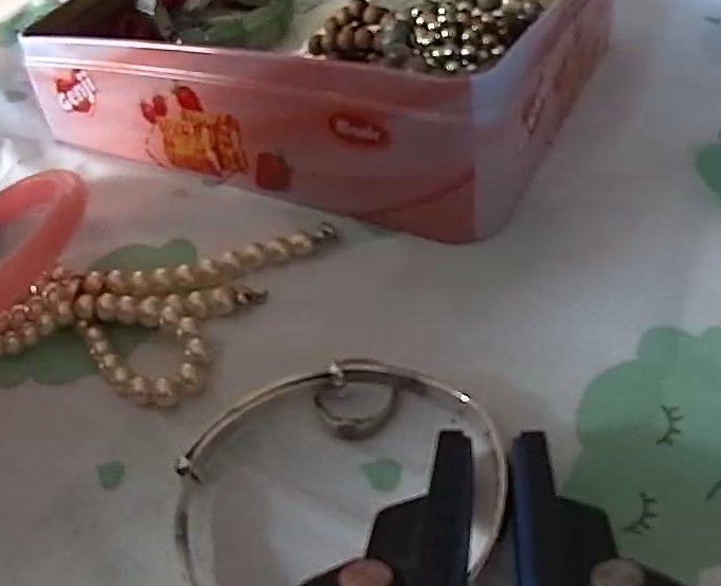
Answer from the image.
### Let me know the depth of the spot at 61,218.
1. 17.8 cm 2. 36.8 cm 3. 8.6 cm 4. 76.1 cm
1

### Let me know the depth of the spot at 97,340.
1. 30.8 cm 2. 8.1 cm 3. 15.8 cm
3

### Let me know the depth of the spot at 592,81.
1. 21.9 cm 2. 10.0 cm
1

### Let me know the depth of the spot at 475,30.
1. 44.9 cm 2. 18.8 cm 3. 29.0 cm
2

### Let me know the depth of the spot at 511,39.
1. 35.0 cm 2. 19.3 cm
2

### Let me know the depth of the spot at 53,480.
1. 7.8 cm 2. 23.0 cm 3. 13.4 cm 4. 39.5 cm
3

